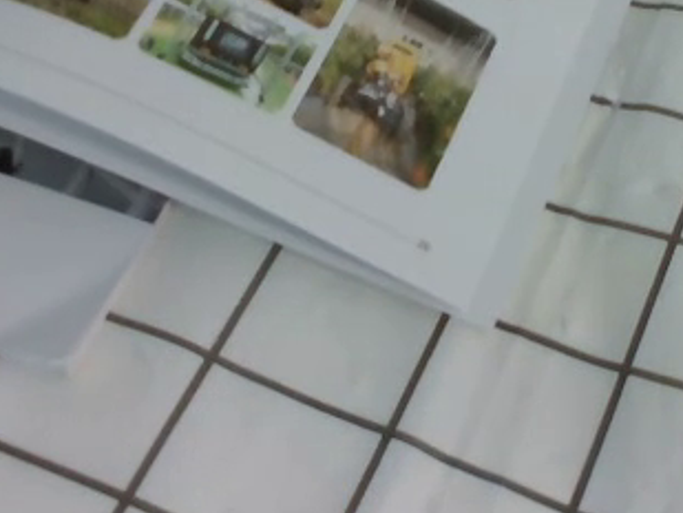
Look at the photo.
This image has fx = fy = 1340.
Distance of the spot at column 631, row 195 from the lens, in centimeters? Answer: 35.9 centimeters, roughly.
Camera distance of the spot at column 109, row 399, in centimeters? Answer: Its depth is about 32.9 centimeters.
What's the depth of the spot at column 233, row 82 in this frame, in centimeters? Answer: Maybe 35.4 centimeters.
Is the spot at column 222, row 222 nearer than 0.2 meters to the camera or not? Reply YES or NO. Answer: NO
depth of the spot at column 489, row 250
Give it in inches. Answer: Its depth is about 13.7 inches.
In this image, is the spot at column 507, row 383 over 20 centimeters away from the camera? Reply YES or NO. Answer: YES
